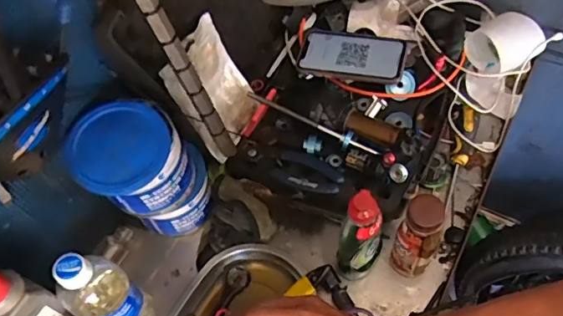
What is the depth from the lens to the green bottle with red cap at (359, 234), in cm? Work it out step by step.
Opposite edges: (370, 191), (352, 280)
Physical size across the line of sight ≈ 10.5 cm
Size in pixels = √((370 - 352)² + (280 - 191)²) = 91 px
Focal length ≈ 480 px
Distance = focal length · physical size / size in pixels = 480 · 10.5 / 91 = 55.4 cm
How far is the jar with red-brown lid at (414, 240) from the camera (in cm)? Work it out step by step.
Opposite edges: (436, 196), (401, 275)
Physical size across the line of sight ≈ 10.1 cm
Size in pixels = √((436 - 401)² + (275 - 196)²) = 86 px
Distance = focal length · physical size / size in pixels = 480 · 10.1 / 86 = 56.4 cm
